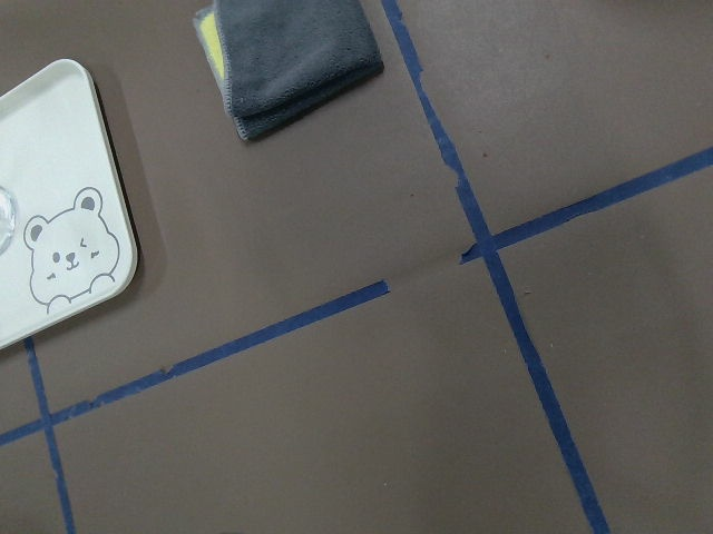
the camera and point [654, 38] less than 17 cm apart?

No.

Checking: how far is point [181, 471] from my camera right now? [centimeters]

That's 40 cm.

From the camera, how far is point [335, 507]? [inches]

Roughly 14 in from the viewpoint.

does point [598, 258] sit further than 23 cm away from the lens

Yes.

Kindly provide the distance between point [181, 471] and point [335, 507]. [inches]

About 5 in.

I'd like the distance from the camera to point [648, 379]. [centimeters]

Approximately 30 cm.

